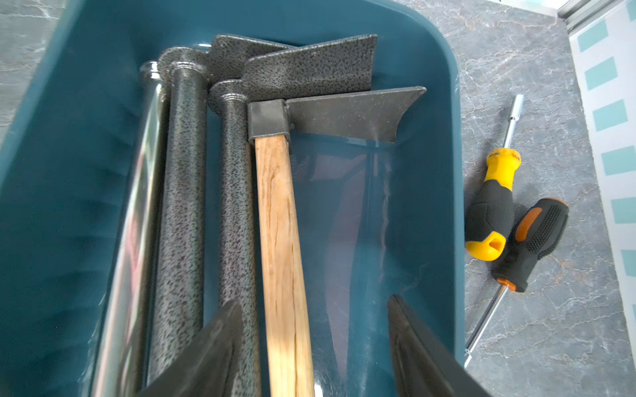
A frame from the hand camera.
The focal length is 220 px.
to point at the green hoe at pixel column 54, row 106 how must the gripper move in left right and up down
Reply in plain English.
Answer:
I don't see a green hoe.
